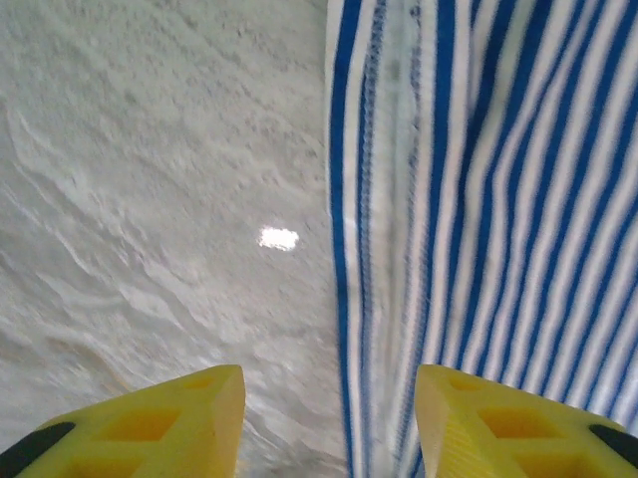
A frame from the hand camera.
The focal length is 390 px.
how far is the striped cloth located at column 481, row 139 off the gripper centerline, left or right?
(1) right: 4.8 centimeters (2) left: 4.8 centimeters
(1) right: 4.8 centimeters
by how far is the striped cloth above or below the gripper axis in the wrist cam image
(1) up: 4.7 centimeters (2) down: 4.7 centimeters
(1) up: 4.7 centimeters
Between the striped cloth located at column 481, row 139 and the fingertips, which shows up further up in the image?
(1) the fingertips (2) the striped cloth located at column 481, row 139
(2) the striped cloth located at column 481, row 139
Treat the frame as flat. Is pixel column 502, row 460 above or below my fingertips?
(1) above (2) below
(2) below
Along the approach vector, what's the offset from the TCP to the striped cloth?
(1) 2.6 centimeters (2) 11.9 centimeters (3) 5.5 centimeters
(3) 5.5 centimeters
